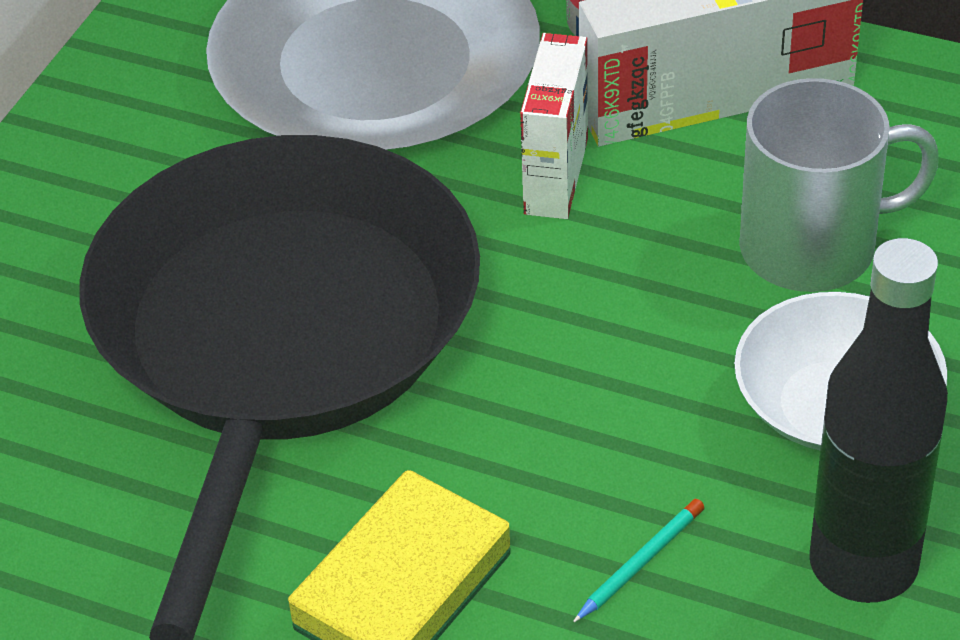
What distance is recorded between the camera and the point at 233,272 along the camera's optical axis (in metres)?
1.399

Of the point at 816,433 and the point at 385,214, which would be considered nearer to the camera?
the point at 816,433

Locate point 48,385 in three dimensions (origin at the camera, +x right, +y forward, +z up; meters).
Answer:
(-0.259, 1.345, -0.039)

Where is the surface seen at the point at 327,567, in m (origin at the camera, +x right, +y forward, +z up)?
(-0.082, 1.208, -0.133)

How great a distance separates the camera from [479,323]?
4.483ft

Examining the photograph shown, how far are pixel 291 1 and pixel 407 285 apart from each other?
0.290 metres

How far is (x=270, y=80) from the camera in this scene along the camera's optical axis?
1520mm

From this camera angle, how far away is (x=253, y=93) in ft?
4.929

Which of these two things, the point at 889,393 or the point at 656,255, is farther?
the point at 656,255

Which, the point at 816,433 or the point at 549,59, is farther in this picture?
the point at 549,59

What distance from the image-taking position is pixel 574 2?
59.91 inches

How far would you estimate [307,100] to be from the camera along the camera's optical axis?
59.43 inches

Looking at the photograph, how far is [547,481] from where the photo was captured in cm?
127.9

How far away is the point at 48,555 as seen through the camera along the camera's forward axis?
4.121ft

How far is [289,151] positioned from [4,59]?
374 millimetres

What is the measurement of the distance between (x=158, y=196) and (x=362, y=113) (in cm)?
16.7

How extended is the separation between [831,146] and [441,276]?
25.5 cm
